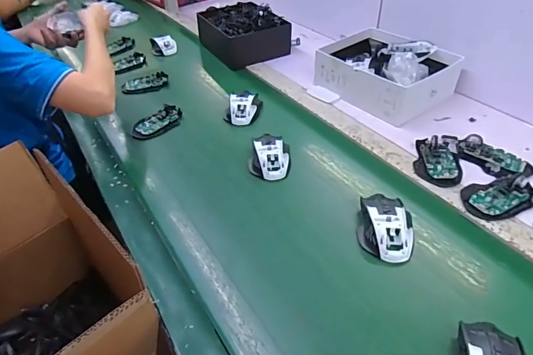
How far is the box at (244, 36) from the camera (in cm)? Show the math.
Opposite edges: (198, 36), (291, 36)
Real size ≈ 25.9 cm
Size in pixels = 291 − 198 = 93 px
Focal length ≈ 380 px
Distance = focal length × real size ÷ size in pixels = 380 × 25.9 ÷ 93 = 105.8 cm
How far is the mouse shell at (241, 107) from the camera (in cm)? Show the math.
Opposite edges: (227, 109), (261, 109)
Real size ≈ 7.3 cm
Size in pixels = 261 − 227 = 34 px
Distance = focal length × real size ÷ size in pixels = 380 × 7.3 ÷ 34 = 81.6 cm
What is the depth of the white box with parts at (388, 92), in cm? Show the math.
Opposite edges: (315, 51), (451, 95)
Real size ≈ 31.5 cm
Size in pixels = √((451 − 315)² + (95 − 51)²) = 143 px
Distance = focal length × real size ÷ size in pixels = 380 × 31.5 ÷ 143 = 83.7 cm
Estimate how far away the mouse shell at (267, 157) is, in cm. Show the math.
Opposite edges: (269, 134), (269, 181)
Real size ≈ 8.5 cm
Size in pixels = 181 − 134 = 47 px
Distance = focal length × real size ÷ size in pixels = 380 × 8.5 ÷ 47 = 68.7 cm
